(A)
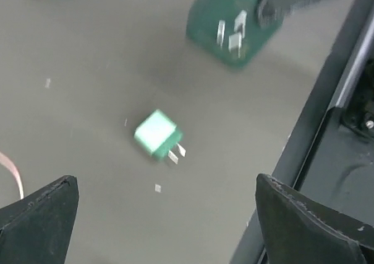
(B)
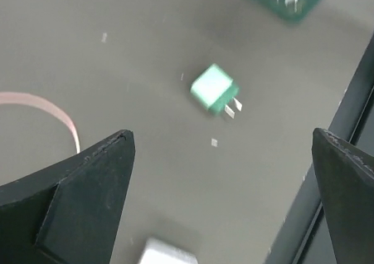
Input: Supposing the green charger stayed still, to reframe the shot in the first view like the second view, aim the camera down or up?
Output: down
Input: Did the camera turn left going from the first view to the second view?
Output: yes
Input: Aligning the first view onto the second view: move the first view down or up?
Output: up
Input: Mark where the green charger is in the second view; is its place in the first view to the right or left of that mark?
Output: left
